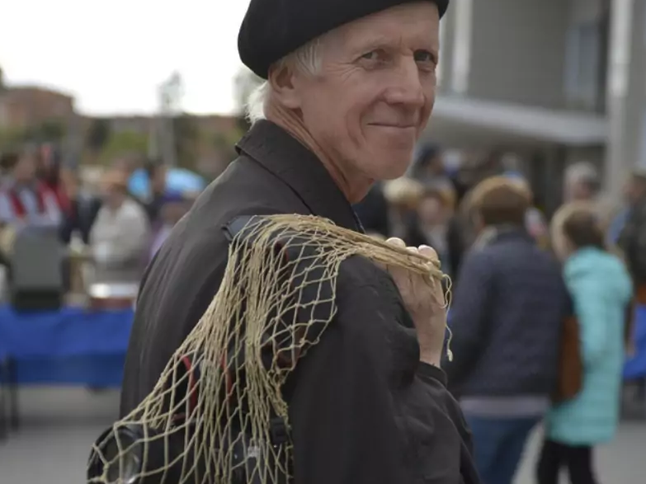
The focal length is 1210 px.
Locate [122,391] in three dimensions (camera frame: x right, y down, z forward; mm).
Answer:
(-302, 225, 1826)

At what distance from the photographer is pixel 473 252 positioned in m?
5.36

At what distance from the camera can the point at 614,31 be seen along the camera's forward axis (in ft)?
91.1

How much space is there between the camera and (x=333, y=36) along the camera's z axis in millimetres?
1715

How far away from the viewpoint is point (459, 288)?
5338mm

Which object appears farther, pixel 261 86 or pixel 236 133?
pixel 236 133

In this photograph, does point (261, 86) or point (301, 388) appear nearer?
point (301, 388)

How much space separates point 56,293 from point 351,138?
25.7 feet

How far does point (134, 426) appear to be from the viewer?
1.46m

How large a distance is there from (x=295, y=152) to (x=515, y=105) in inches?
1369

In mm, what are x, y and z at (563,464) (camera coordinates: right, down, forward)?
(1148, 1061, 5802)

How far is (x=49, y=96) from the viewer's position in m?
24.0

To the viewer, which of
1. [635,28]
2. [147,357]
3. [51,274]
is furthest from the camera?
[635,28]

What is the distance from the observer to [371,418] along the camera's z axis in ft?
4.87

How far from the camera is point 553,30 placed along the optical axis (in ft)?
124

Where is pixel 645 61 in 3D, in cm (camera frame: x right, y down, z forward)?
(704, -395, 2654)

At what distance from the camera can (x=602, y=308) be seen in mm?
5814

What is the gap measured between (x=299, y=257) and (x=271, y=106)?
1.29 feet

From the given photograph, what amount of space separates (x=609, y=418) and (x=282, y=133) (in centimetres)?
416

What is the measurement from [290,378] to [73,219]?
38.0 ft

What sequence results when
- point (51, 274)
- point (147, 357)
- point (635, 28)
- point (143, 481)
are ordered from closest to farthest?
point (143, 481) < point (147, 357) < point (51, 274) < point (635, 28)

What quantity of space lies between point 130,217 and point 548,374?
19.6ft

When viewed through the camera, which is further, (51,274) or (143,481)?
(51,274)
